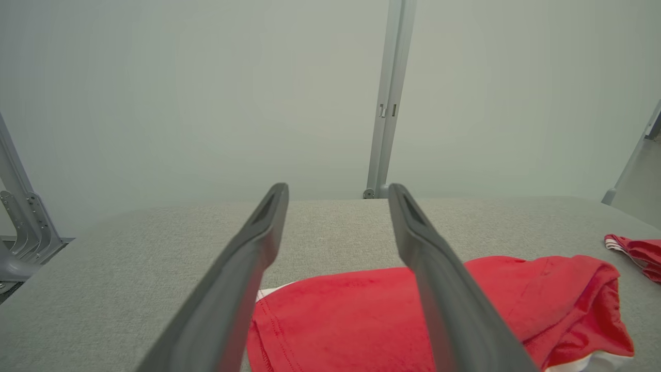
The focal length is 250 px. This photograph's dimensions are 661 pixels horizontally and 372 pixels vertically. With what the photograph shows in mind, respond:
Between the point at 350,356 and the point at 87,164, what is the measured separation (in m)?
0.841

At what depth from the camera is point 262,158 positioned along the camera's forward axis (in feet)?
2.350

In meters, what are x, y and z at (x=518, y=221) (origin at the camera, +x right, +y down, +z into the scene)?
(0.331, 0.080, 0.438)

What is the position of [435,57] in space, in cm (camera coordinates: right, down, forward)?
(28.0, -32.0, 67.0)

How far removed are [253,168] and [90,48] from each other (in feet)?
1.514

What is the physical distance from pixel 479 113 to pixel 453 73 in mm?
155

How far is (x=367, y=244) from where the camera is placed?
356 mm

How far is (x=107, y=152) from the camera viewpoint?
654 mm

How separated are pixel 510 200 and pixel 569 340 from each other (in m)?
0.385

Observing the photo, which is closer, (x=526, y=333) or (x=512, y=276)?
(x=526, y=333)

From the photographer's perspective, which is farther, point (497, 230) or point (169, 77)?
point (169, 77)

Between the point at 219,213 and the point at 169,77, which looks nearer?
the point at 219,213

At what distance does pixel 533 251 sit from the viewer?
359mm

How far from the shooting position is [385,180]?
80.4 centimetres

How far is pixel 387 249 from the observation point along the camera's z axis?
1.139 feet

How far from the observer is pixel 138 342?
220mm

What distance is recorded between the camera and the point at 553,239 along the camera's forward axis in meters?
0.391

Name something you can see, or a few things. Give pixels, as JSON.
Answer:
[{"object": "grey bracket", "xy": [24, 222]}]
